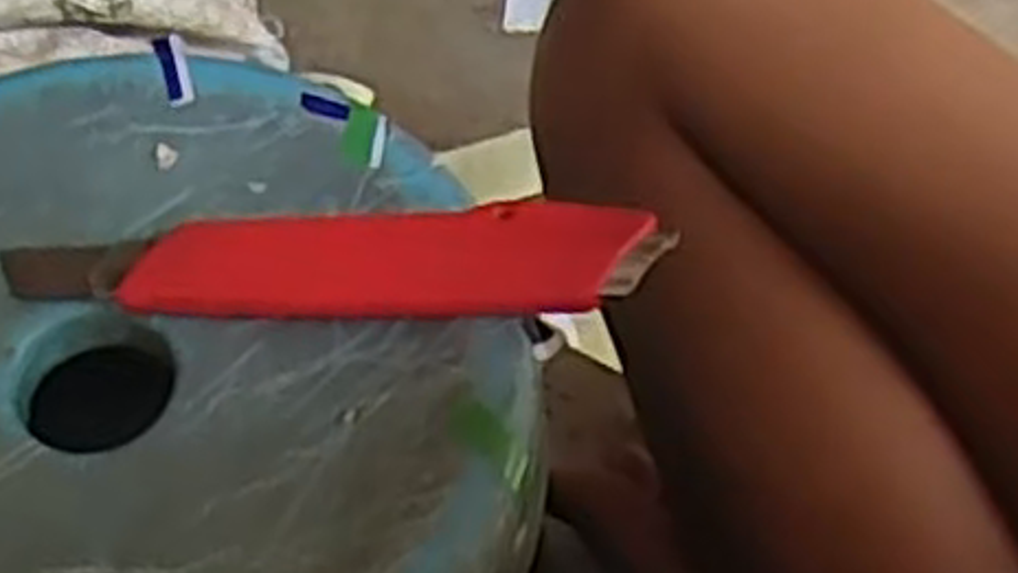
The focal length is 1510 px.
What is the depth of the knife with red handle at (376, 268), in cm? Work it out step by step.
Endpoints: (2, 277), (671, 247)
Physical size ≈ 17.5 cm
Size in pixels = √((671 − 2)² + (277 − 247)²) = 670 px
Depth = focal length × physical size ÷ size in pixels = 1510 × 17.5 ÷ 670 = 39.4 cm
